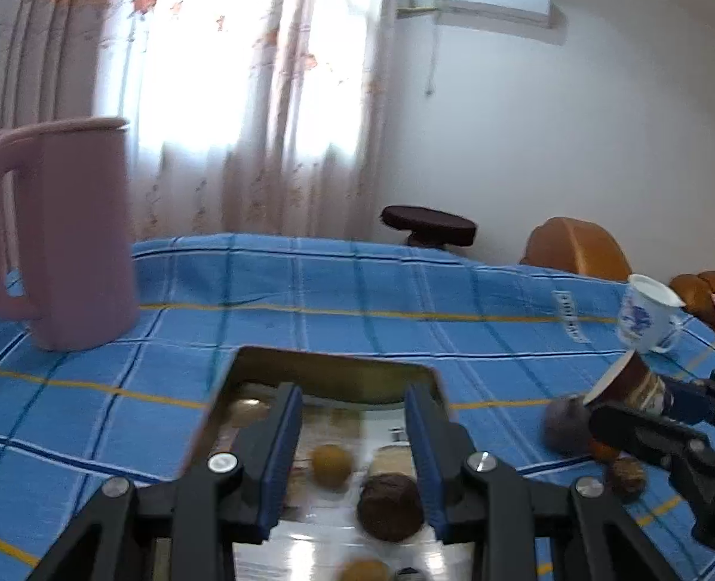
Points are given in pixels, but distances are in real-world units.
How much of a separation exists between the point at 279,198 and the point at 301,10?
2.921 ft

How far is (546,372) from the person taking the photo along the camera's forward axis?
1.164 ft

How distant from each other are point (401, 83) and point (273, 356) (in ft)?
8.654

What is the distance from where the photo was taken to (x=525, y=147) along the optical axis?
2208 mm

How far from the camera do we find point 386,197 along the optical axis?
2.649 metres

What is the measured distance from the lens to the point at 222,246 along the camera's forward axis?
42.4 centimetres

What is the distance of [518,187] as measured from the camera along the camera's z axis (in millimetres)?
2312

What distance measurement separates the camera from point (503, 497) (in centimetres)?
6.4

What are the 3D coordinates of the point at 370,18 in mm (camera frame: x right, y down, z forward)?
(84, -1698, 1813)

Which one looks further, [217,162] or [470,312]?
[217,162]

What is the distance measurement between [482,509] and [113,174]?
35.8 cm

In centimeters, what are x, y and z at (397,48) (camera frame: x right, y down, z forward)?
(29.9, -178.7, 226.0)

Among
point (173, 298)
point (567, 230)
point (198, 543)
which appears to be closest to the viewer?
point (198, 543)

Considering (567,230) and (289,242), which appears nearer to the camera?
(289,242)

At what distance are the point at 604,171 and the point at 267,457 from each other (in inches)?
108.94

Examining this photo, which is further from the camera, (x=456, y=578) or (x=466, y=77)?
(x=466, y=77)

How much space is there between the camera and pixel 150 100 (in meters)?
0.825

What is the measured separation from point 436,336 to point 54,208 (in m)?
0.404

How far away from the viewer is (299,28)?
1282 mm

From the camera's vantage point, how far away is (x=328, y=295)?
1.387ft

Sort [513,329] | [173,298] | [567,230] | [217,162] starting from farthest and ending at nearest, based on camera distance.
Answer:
[567,230] → [217,162] → [513,329] → [173,298]

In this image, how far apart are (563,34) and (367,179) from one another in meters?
1.859

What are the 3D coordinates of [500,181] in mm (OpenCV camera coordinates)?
(1004, -766, 2347)
